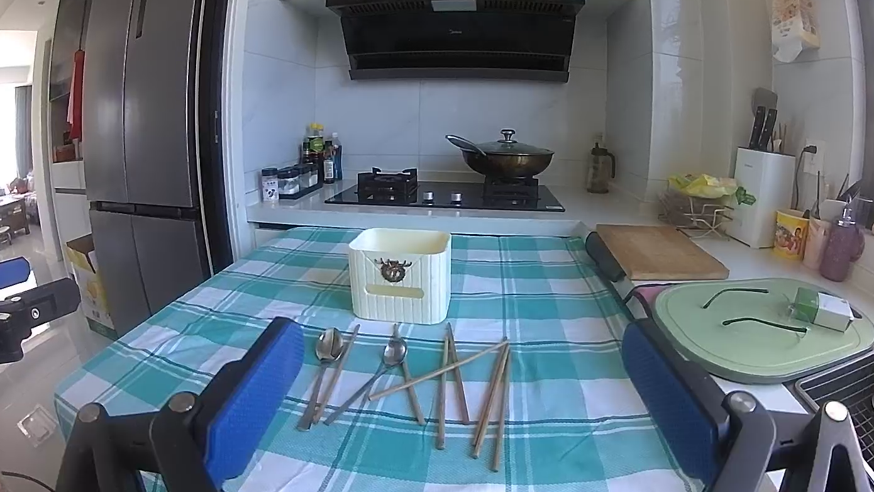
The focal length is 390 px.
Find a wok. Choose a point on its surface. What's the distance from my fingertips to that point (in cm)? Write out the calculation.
Where the fingertips would meet: pixel (464, 311), depth ≈ 12.9 cm
Wok: pixel (497, 159), depth ≈ 119.2 cm
Ahead = object depth − fingertip depth = 119.2 − 12.9 = 106.3 cm
Right of the fingertips ≈ 11.1 cm
Down from the fingertips ≈ -17.5 cm
Distance = √(ahead² + right² + down²) = √(106.3² + 11.1² + (-17.5)²) = 108.3 cm
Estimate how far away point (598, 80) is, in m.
1.487
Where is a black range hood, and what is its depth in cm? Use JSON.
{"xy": [420, 29], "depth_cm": 132.6}
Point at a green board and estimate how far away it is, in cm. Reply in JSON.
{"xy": [742, 352], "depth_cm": 35.6}
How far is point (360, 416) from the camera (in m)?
0.388
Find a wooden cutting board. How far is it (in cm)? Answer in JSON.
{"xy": [651, 253], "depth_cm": 70.9}
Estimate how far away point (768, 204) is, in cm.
74.3
